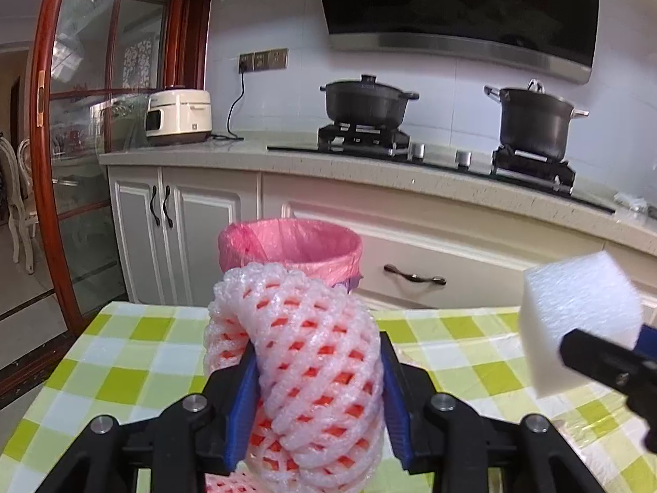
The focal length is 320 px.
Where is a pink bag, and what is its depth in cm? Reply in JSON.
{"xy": [289, 247], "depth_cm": 67.8}
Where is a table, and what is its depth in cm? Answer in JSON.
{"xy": [138, 353], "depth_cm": 35.5}
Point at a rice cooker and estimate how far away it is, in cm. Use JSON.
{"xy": [178, 116], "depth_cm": 106.5}
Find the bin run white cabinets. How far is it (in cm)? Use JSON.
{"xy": [196, 227], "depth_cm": 87.3}
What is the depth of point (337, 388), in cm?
8.8
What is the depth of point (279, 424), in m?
0.09
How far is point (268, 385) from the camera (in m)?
0.09
